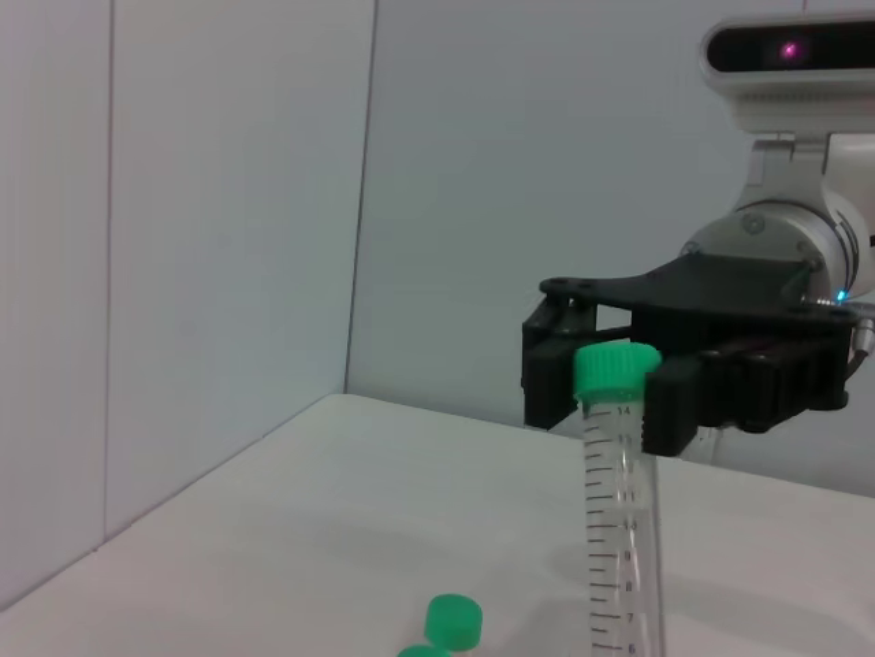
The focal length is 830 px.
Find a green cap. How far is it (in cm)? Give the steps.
Position in the image: (454, 619)
Edge pixels: (425, 622), (481, 622)
Span in the image = 481 - 425 = 56 px
Physical span ≈ 2.1 cm
Depth = focal length * physical span / span in the image = 830 * 2.1 / 56 = 31.1 cm
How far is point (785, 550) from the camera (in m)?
0.654
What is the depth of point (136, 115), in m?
0.501
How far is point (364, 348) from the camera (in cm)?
90.0
